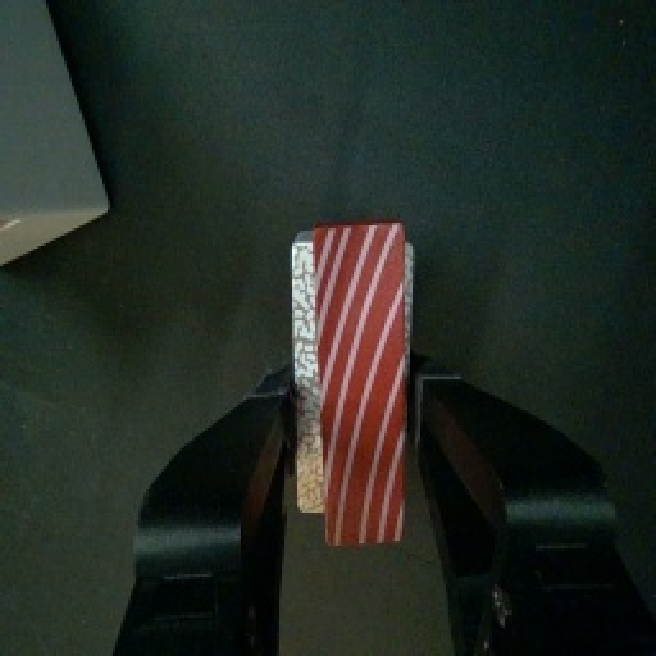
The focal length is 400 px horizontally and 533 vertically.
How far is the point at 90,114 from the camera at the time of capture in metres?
0.185

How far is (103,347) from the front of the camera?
199 millimetres

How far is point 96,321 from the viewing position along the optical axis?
7.78 inches

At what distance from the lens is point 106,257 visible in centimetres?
19.3

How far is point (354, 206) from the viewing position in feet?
0.593

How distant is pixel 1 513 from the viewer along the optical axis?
21.5 cm

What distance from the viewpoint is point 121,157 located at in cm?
18.7
